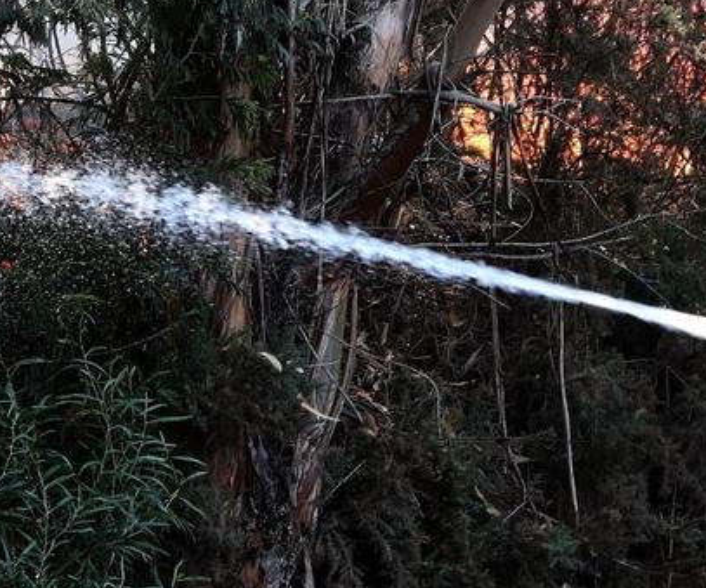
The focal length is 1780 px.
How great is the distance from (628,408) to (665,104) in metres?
1.29

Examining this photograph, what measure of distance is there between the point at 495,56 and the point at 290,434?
2.22m

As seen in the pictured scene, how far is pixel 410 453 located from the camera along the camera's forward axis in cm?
600

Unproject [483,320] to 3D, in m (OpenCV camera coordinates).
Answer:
(0.49, 0.10, 6.68)

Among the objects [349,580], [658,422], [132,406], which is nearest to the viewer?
[132,406]

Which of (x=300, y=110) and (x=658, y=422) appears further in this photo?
(x=658, y=422)

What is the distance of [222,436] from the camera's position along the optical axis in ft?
17.1

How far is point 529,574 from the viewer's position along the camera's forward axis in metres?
6.17

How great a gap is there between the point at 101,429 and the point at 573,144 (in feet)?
9.51

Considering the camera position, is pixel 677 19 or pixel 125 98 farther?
pixel 677 19

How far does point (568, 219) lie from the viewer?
272 inches

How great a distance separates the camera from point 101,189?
5099 millimetres

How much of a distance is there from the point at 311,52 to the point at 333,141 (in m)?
0.30

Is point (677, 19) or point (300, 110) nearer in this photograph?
point (300, 110)

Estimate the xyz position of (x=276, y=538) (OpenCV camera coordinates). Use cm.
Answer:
(-23, 74, 538)

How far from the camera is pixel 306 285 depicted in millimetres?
5493

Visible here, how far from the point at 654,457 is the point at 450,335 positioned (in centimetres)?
106

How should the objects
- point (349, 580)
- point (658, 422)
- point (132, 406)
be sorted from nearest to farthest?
point (132, 406), point (349, 580), point (658, 422)

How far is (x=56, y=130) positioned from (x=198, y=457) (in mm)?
1030

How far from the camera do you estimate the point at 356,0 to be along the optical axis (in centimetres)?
556

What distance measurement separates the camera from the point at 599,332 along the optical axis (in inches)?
280

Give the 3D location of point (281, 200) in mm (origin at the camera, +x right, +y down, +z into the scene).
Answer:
(-214, -283, 5419)

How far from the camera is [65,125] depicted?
205 inches
